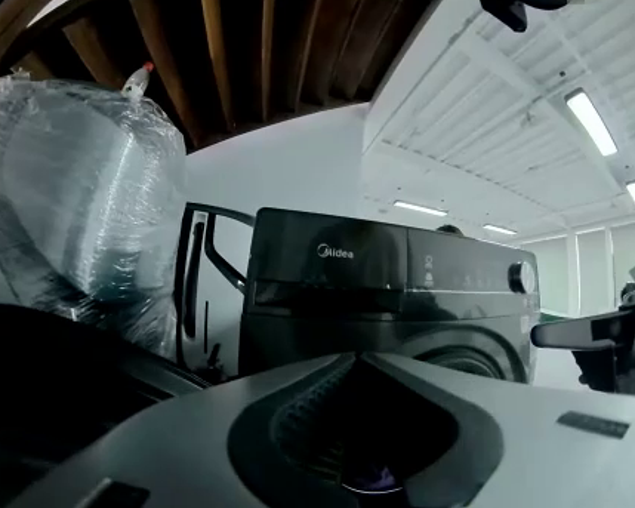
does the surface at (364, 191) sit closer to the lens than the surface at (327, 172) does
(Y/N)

N

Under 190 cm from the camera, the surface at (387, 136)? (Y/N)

N

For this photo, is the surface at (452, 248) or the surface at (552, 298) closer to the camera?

surface at (452, 248)

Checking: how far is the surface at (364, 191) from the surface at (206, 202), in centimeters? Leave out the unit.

320

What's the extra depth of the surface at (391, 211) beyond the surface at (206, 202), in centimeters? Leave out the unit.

284

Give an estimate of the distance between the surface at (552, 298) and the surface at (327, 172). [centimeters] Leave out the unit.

618

